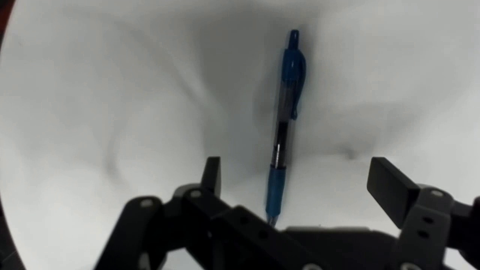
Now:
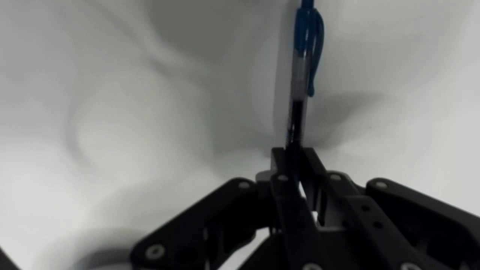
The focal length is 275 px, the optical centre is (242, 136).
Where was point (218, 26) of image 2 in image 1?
[243, 93]
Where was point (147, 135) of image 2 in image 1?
[173, 180]
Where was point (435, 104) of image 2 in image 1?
[433, 168]
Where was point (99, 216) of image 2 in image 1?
hidden
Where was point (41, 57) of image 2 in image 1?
[94, 110]
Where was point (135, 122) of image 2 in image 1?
[164, 167]
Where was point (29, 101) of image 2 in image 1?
[77, 144]
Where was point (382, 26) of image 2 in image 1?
[383, 100]
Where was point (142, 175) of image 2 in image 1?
hidden
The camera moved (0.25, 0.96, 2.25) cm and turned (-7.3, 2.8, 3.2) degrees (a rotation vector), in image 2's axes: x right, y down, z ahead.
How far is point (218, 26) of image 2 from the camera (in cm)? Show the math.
Match in image 1: (243, 93)
Lens distortion: small
Corrected for the turn = (243, 93) rotated by (7.3, -2.8, -3.2) degrees = (226, 56)
Parallax in y = 56 − 26 = 30 px
Pixels from centre = 56 − 136 = -80 px
Depth = (focal length × move down − pixels from centre × move ahead) / parallax = (275 × 0.96 − (-80) × 2.25) / 30 = (264 − (-180)) / 30 = 444 / 30 = 14.8 cm
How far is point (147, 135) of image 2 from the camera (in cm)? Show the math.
Match in image 1: (173, 180)
Lens distortion: small
Corrected for the turn = (173, 180) rotated by (7.3, -2.8, -3.2) degrees = (161, 149)
Parallax in x = 161 − 147 = 14 px
Pixels from centre = 161 − 242 = -81 px
Depth = (focal length × move right − pixels from centre × move ahead) / parallax = (275 × 0.25 − (-81) × 2.25) / 14 = (68.75 − (-182.25)) / 14 = 251 / 14 = 17.9 cm
